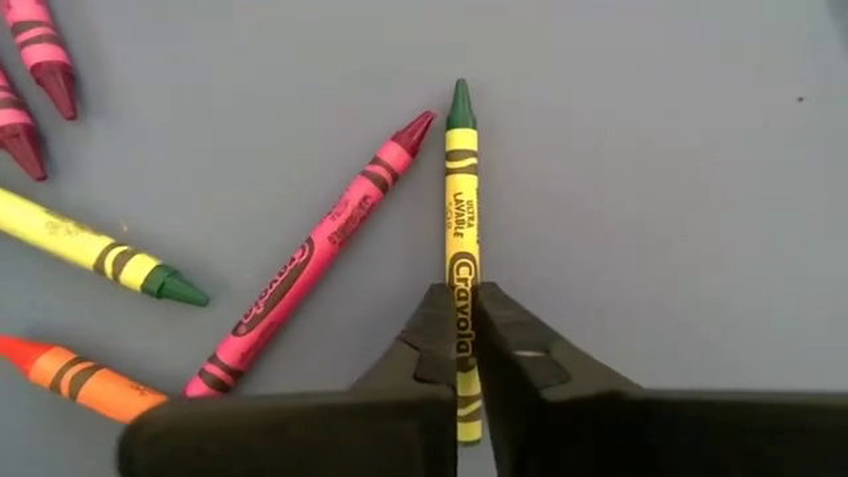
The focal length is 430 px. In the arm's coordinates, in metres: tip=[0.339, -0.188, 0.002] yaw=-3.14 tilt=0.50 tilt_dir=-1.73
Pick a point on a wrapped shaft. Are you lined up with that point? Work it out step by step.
Wrapped shaft: pixel (461, 286)
Going straight down, the gripper lands at: (461, 310)
Gap right in the image ~ -0.002 m
Gap up in the image ~ 0.006 m
Image right, in the arm's axes = (cos(yaw), sin(yaw)) = (cos(-3.14), sin(-3.14)) = (-1.000, -0.002)
Image up, in the arm's axes = (-sin(yaw), cos(yaw)) = (0.002, -1.000)
Move = gap right * image right + gap up * image up = -0.002 * (-1.000, -0.002) + 0.006 * (0.002, -1.000) = (0.002, -0.006) m
Target = tip + move = (0.339, -0.188) + (0.002, -0.006) = (0.341, -0.194) m
Length of the move = sqrt(0.002**2 + (-0.006)**2) = 0.006 m
Lined up (within 0.02 m)? 0.006 < 0.02, so yes
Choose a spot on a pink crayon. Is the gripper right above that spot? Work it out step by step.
Pink crayon: pixel (312, 265)
Going straight down, the gripper lands at: (461, 310)
Gap right in the image ~ -0.038 m
Gap up in the image ~ 0.011 m
Image right, in the arm's axes = (cos(yaw), sin(yaw)) = (cos(-3.14), sin(-3.14)) = (-1.000, -0.002)
Image up, in the arm's axes = (-sin(yaw), cos(yaw)) = (0.002, -1.000)
Move = gap right * image right + gap up * image up = -0.038 * (-1.000, -0.002) + 0.011 * (0.002, -1.000) = (0.038, -0.011) m
Target = tip + move = (0.339, -0.188) + (0.038, -0.011) = (0.377, -0.199) m
Length of the move = sqrt(0.038**2 + (-0.011)**2) = 0.040 m
Lined up (within 0.02 m)? 0.040 >= 0.02, so no
